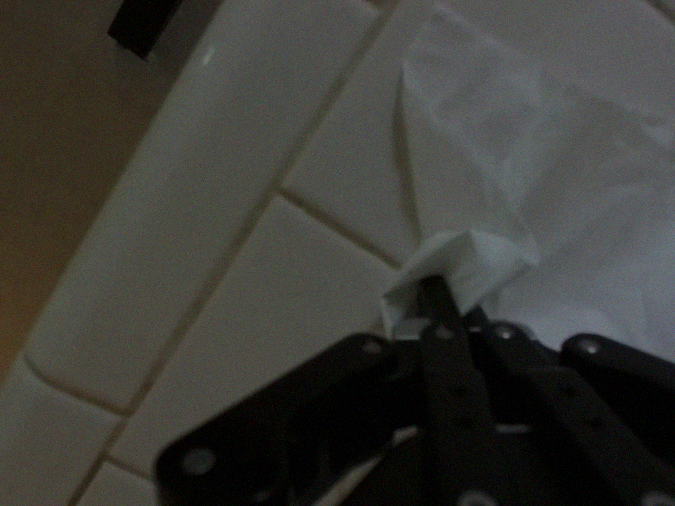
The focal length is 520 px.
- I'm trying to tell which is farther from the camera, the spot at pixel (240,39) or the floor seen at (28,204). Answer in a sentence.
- In this photo, of the spot at pixel (240,39) and the floor seen at (28,204), the more distant one is the floor seen at (28,204).
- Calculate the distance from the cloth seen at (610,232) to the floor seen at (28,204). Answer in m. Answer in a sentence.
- The straight-line distance between the cloth seen at (610,232) and the floor seen at (28,204) is 1.129 meters.
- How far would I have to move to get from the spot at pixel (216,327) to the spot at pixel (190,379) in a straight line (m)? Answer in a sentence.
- As the crow flies, the spot at pixel (216,327) to the spot at pixel (190,379) is 0.020 meters.
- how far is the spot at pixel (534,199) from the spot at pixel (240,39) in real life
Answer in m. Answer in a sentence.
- The direct distance between the spot at pixel (240,39) and the spot at pixel (534,199) works out to 0.101 meters.
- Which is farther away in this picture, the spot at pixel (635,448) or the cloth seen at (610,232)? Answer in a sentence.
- Between the spot at pixel (635,448) and the cloth seen at (610,232), the object deeper in the scene is the cloth seen at (610,232).
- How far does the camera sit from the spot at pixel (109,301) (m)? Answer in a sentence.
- The spot at pixel (109,301) is at a depth of 0.165 meters.
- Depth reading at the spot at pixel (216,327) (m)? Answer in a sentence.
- From the viewpoint of this photo, the spot at pixel (216,327) is 0.169 meters away.
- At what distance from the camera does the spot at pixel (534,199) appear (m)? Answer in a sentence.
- As far as I can tell, the spot at pixel (534,199) is 0.161 meters from the camera.
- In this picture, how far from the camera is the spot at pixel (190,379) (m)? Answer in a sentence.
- Relative to the camera, the spot at pixel (190,379) sits at a depth of 0.173 meters.
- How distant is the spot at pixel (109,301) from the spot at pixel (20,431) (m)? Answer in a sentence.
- The spot at pixel (109,301) lies at a distance from the spot at pixel (20,431) of about 0.055 meters.
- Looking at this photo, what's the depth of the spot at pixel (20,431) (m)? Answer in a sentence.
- From where the picture was taken, the spot at pixel (20,431) is about 0.174 meters away.
